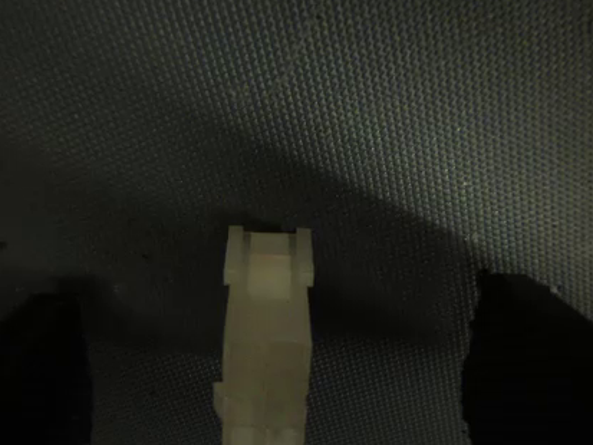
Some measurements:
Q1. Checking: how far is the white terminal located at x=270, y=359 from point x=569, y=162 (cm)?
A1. 4.7 cm

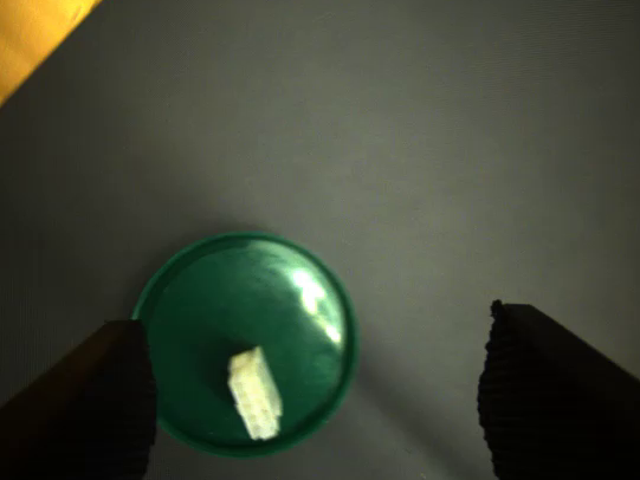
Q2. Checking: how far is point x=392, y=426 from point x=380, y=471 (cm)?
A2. 1.4 cm

